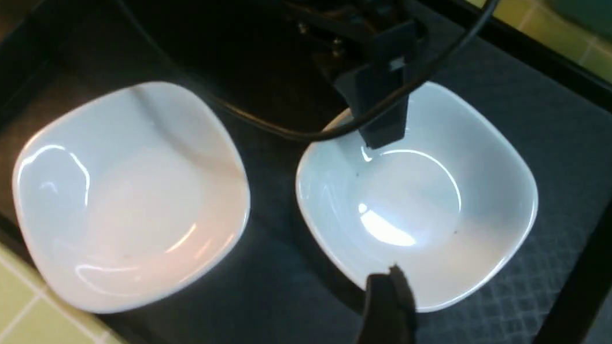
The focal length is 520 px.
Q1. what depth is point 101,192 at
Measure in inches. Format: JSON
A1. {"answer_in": 13.2}

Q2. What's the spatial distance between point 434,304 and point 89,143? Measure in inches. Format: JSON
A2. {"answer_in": 9.1}

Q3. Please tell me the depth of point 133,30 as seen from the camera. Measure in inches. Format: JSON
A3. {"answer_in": 14.9}

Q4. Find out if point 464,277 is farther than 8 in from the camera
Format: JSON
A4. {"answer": true}

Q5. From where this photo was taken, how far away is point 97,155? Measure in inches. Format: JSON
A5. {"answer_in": 13.3}

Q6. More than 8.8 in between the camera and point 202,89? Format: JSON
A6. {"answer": true}

